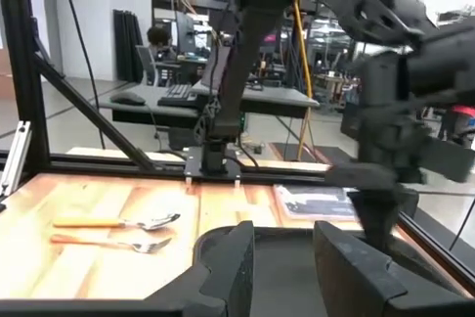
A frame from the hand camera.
I can touch the fork near (144, 248) with my fingertips by moving 18 cm to the left, 21 cm down and 31 cm forward.
